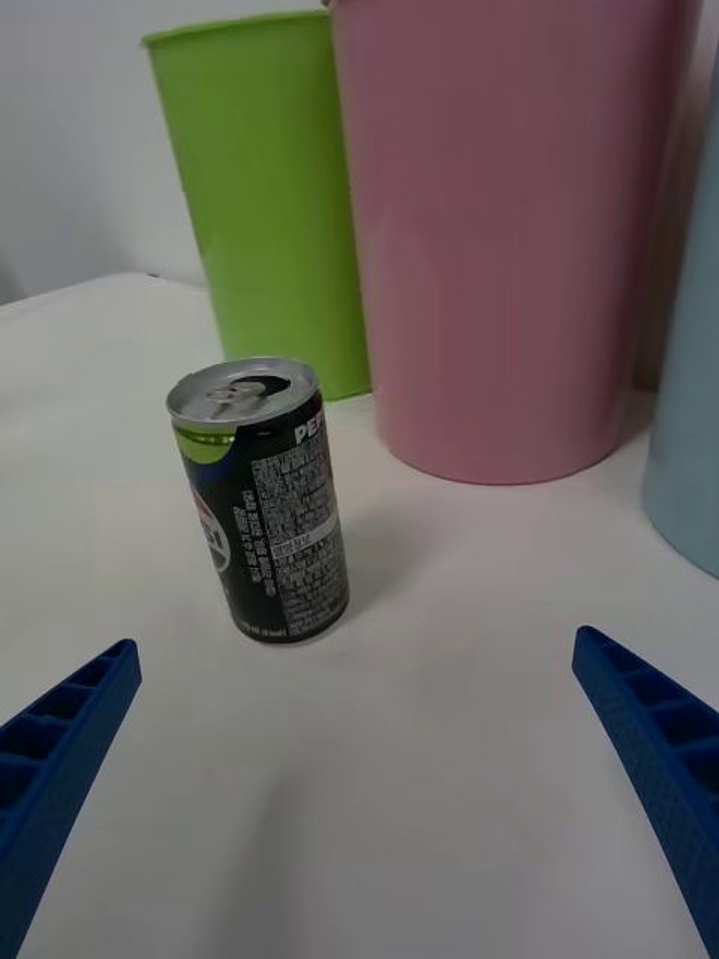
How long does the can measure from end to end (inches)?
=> 4.4 in
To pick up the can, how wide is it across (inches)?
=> 1.9 in
